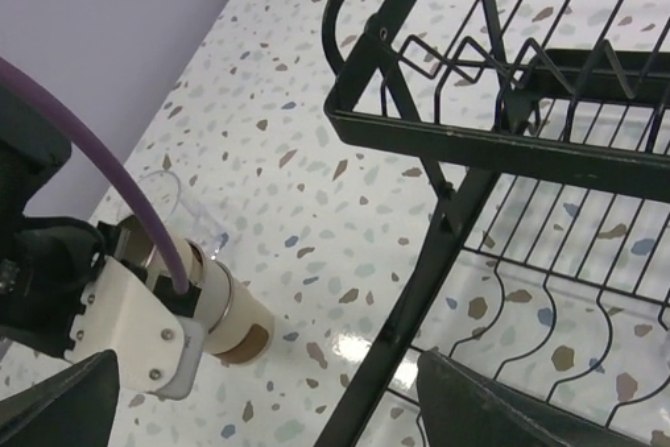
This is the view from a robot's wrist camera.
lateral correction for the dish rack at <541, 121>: Right
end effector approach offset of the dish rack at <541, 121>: 31.7 centimetres
